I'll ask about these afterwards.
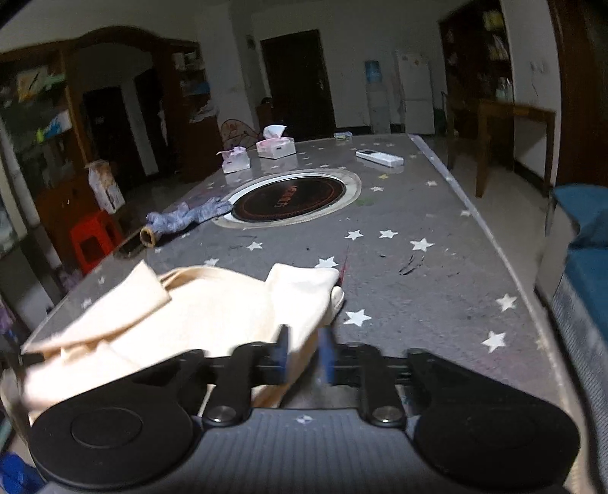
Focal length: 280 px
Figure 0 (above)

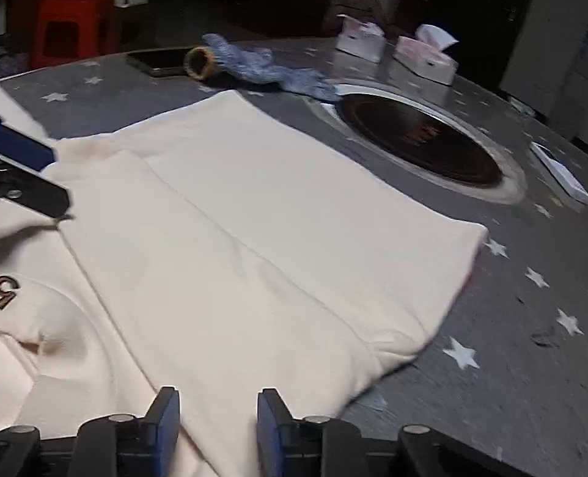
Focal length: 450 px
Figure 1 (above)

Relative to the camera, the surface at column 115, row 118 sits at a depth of 15 inches.
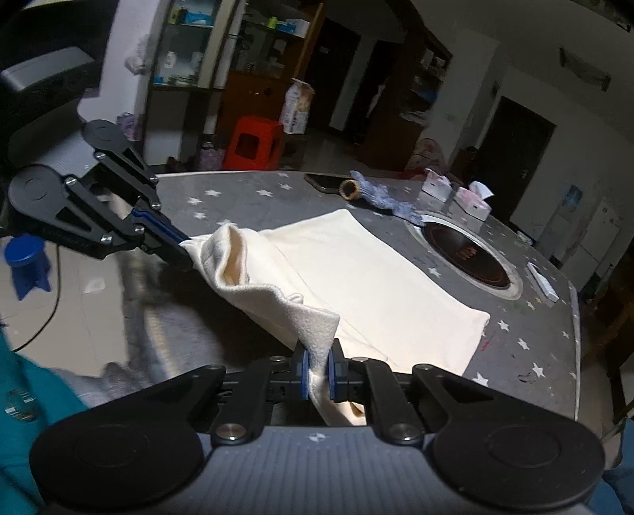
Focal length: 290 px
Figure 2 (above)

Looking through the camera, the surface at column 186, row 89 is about 53 inches away.
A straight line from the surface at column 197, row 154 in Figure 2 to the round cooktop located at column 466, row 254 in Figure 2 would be 69 inches long.
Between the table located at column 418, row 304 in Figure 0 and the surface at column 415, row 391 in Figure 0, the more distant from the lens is the table located at column 418, row 304 in Figure 0.
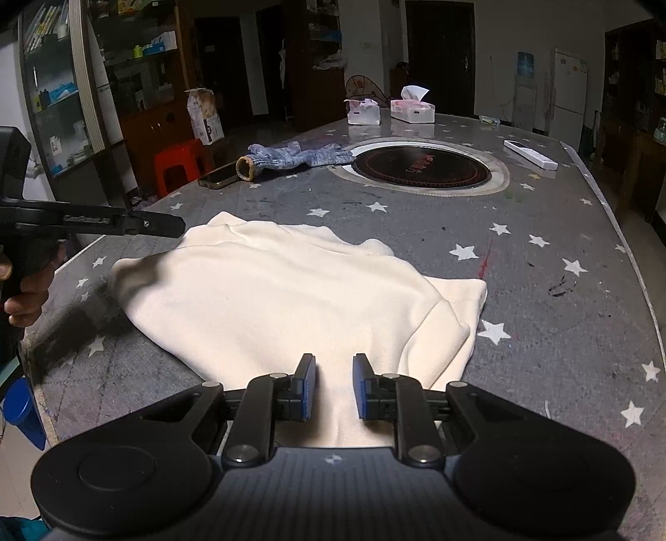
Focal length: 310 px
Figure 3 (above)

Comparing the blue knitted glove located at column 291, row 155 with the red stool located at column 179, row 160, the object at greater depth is the red stool.
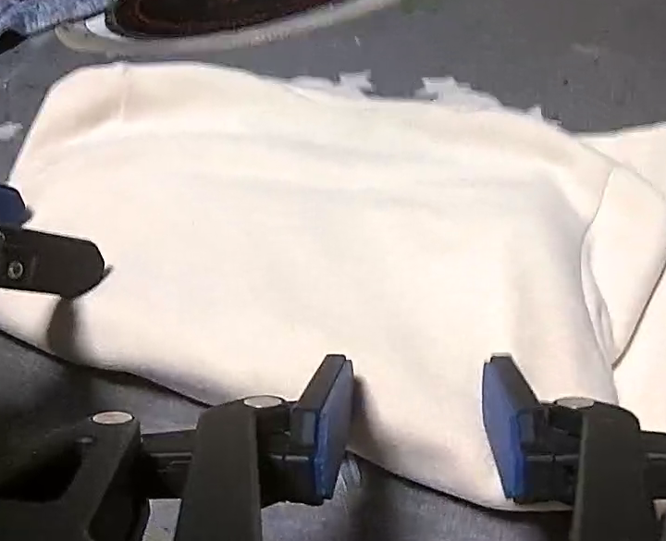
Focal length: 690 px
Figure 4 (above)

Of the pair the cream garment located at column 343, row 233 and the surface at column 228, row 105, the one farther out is the surface at column 228, row 105.
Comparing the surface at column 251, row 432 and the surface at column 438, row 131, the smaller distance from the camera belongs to the surface at column 251, row 432.
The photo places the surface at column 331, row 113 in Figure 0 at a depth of 172 inches.
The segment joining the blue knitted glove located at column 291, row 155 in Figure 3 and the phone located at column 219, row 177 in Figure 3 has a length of 5 inches.
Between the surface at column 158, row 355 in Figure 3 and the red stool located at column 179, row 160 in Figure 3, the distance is 76 inches.
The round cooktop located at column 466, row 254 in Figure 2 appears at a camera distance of 23 inches.
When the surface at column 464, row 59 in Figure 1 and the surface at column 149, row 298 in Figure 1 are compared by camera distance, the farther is the surface at column 464, row 59 in Figure 1.
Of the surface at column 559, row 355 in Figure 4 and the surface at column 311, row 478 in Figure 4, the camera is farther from the surface at column 559, row 355 in Figure 4.
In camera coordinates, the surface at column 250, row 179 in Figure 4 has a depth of 10 inches.
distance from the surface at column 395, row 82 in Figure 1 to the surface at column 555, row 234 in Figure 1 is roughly 16 inches
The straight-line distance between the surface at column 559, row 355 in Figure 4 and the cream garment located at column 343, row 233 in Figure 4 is 3 inches.
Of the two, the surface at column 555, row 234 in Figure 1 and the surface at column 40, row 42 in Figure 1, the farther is the surface at column 40, row 42 in Figure 1.
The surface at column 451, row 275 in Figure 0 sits 11 inches from the camera.
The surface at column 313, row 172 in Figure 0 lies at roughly 27 inches from the camera.
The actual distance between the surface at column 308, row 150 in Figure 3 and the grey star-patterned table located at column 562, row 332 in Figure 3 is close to 19 inches.
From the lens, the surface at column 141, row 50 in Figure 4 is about 17 inches away.
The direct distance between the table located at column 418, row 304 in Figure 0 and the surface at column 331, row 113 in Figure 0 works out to 192 inches.
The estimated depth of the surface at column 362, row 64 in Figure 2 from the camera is 163 inches.
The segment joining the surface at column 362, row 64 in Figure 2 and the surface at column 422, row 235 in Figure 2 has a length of 201 inches.
